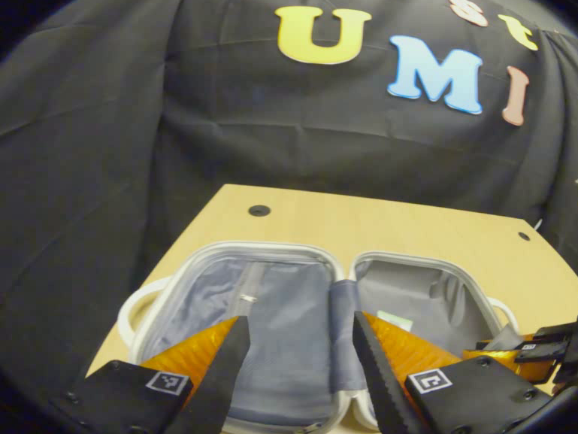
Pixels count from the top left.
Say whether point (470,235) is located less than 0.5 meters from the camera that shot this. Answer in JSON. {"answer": false}
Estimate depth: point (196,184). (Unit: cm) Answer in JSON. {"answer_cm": 111.6}
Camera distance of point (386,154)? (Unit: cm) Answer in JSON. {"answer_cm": 90.1}
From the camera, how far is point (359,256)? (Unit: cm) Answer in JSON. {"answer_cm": 38.9}
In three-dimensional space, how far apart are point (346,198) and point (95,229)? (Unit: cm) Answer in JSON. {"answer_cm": 97.7}
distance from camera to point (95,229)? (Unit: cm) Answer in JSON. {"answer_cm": 72.0}
